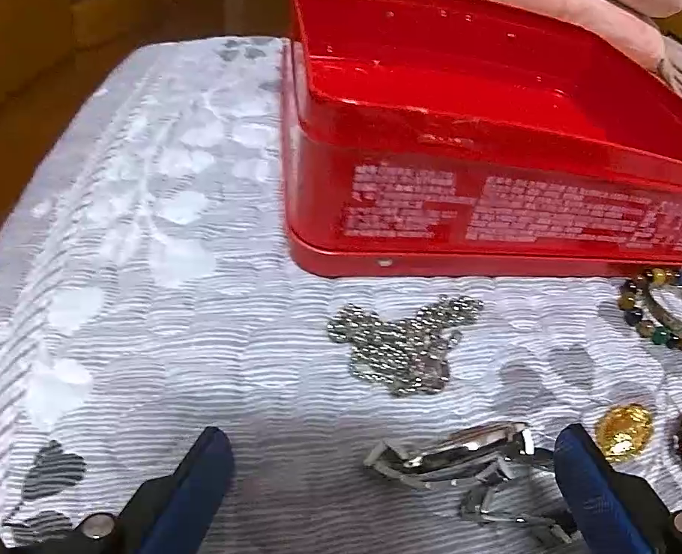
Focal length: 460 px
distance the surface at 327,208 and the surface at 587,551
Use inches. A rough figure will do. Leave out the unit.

5

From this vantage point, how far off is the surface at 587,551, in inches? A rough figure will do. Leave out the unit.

4

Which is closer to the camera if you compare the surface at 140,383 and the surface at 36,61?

surface at 140,383

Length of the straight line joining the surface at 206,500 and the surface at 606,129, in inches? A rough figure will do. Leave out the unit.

14

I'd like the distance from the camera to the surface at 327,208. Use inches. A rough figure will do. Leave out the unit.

6

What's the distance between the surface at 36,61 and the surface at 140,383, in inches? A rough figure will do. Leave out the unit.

66

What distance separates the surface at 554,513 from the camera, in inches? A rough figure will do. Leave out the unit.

4

